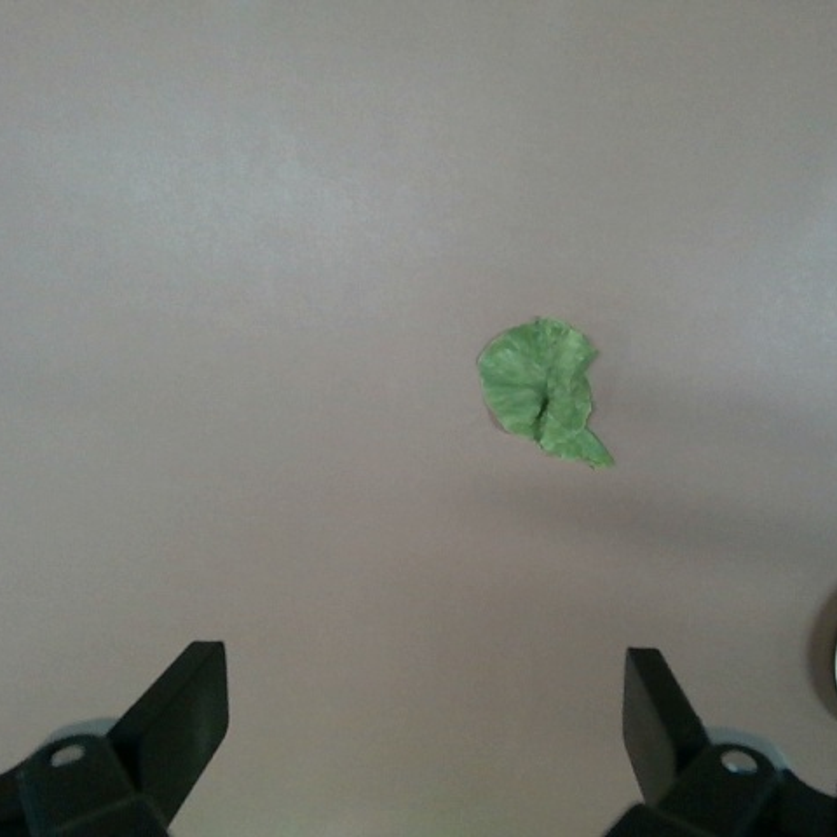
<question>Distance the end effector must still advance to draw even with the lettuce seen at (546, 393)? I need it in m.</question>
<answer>0.436 meters</answer>
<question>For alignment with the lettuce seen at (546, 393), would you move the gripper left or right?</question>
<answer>right</answer>
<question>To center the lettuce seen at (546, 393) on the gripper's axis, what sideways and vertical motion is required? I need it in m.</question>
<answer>right: 0.077 meters, up: 0.053 meters</answer>
